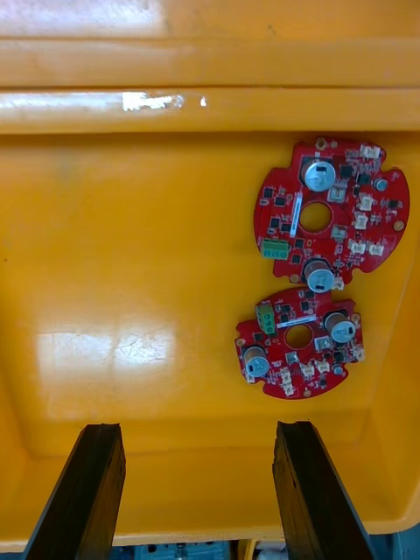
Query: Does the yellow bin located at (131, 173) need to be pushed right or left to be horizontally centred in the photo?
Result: Right.
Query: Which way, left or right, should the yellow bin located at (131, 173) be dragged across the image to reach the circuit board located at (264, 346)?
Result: Right.
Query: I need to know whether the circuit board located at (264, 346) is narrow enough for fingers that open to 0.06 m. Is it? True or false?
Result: False.
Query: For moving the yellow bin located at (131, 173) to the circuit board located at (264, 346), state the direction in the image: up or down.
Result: Down.
